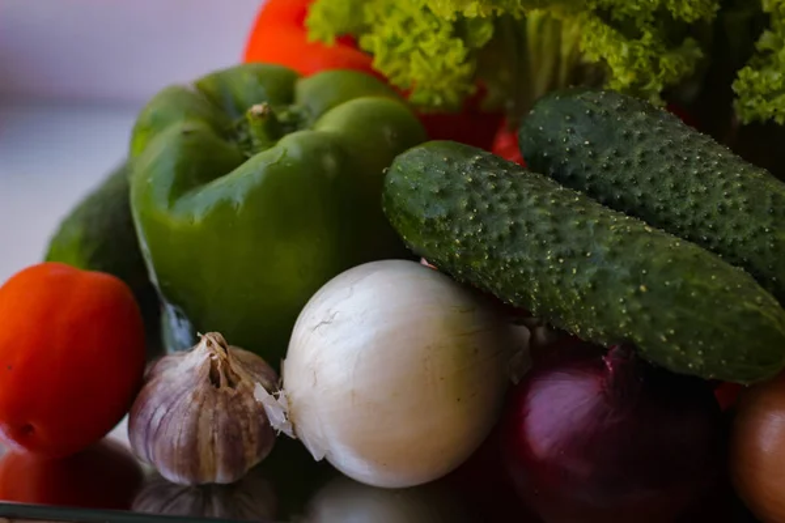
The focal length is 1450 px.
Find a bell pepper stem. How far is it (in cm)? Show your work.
Position in the image: (263, 126)
Endpoints: (258, 103), (268, 148)
Size in pixels = √((268 − 258)² + (148 − 103)²) = 46 px
True size ≈ 1.5 cm
Depth = focal length × true size ÷ size in pixels = 1450 × 1.5 ÷ 46 = 47.3 cm
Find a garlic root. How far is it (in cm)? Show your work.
Position in the image: (203, 413)
Endpoints: (158, 472), (253, 353)
Size in pixels = √((253 − 158)² + (472 − 353)²) = 152 px
True size ≈ 4.5 cm
Depth = focal length × true size ÷ size in pixels = 1450 × 4.5 ÷ 152 = 42.9 cm
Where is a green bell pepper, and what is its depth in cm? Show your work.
Position in the image: (263, 195)
Endpoints: (166, 326), (368, 75)
Size in pixels = √((368 − 166)² + (326 − 75)²) = 322 px
True size ≈ 10.4 cm
Depth = focal length × true size ÷ size in pixels = 1450 × 10.4 ÷ 322 = 46.8 cm
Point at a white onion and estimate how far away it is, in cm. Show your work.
Position in the image: (395, 373)
Endpoints: (291, 425), (505, 320)
Size in pixels = √((505 − 291)² + (425 − 320)²) = 238 px
True size ≈ 6.9 cm
Depth = focal length × true size ÷ size in pixels = 1450 × 6.9 ÷ 238 = 42.0 cm
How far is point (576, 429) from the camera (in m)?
0.39
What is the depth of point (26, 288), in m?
0.44
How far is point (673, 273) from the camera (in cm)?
37.9
